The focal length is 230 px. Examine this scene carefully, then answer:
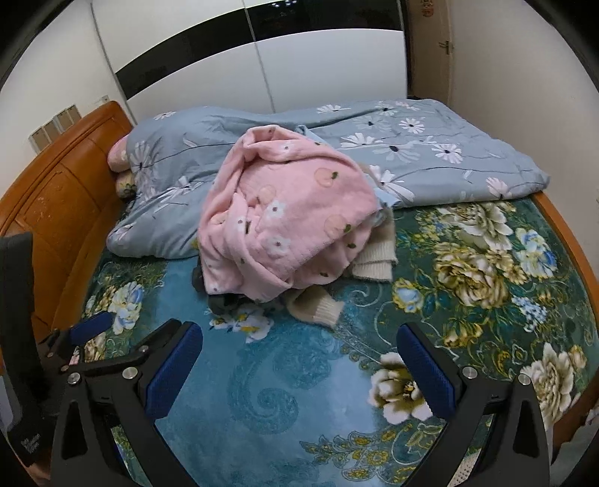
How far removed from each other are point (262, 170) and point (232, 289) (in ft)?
0.77

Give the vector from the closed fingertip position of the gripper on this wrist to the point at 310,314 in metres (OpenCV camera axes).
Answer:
(0.025, 0.080, 0.333)

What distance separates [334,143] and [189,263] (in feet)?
2.15

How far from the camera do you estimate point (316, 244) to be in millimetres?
377

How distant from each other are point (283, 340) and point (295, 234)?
223 millimetres

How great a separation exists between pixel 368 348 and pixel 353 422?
150 mm

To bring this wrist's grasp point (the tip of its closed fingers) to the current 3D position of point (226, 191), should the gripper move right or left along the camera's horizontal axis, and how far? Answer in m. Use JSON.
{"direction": "left", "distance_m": 0.136}

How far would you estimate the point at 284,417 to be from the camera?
360mm

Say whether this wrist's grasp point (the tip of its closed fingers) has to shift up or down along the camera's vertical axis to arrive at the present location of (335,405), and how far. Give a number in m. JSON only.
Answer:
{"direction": "down", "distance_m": 0.239}

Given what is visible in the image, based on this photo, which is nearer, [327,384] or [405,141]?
[327,384]

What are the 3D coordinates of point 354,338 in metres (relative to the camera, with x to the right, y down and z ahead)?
(0.114, 0.162, 0.429)

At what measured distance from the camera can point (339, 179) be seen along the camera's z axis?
390 mm

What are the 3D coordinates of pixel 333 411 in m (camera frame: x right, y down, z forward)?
(0.067, 0.285, 0.355)

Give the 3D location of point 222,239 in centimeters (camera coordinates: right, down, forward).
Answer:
(-13.1, -3.1, 38.9)

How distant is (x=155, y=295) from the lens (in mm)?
568

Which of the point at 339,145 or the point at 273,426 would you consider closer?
the point at 273,426

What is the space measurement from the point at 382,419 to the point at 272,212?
42.3 cm

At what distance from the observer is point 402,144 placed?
0.71 m

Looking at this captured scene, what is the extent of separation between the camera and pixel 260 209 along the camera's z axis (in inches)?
15.55

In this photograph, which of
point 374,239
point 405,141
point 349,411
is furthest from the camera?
point 405,141

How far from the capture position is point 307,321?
1.506 ft

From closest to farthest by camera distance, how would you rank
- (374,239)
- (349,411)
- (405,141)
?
(349,411) → (374,239) → (405,141)

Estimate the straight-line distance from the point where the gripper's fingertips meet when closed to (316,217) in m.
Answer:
0.27

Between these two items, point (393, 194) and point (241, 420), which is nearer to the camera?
point (241, 420)

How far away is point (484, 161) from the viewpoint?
2.023ft

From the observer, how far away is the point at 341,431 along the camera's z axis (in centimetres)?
32.8

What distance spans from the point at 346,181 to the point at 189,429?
0.61 m
